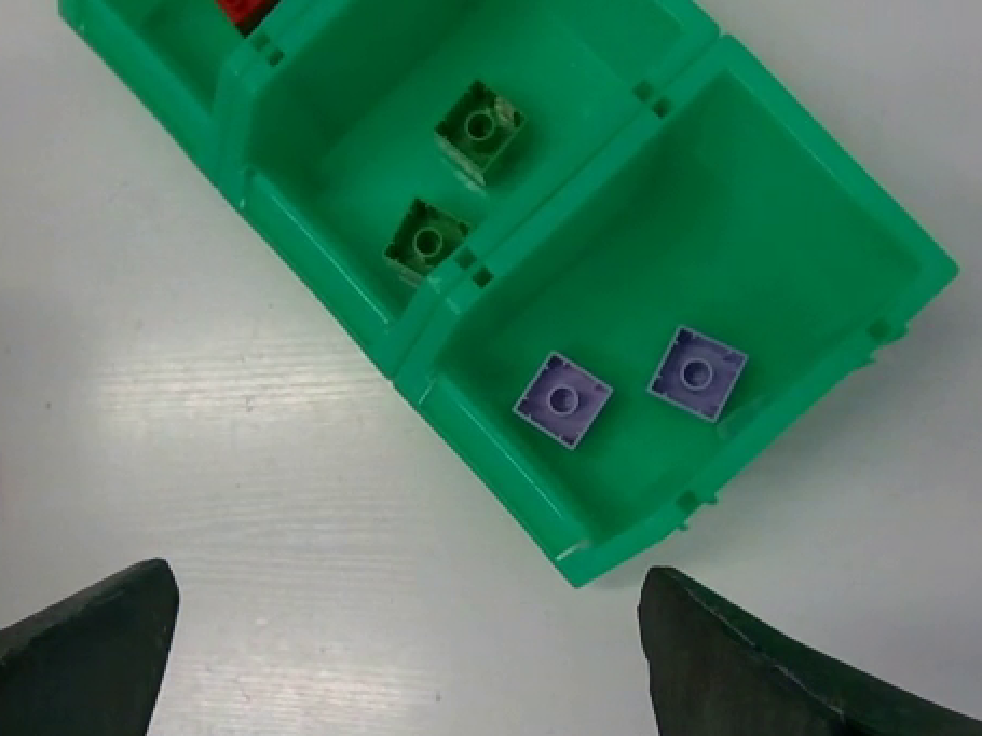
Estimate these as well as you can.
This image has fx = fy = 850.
**If you covered the half of the photo that doesn't show the part of the green tray at 672,193, which half would stay visible, left or right?
A: right B: left**
A

**Cutting the print down the middle and keeping only the left piece, would you still have most of the green tray at 672,193?
A: yes B: no**
B

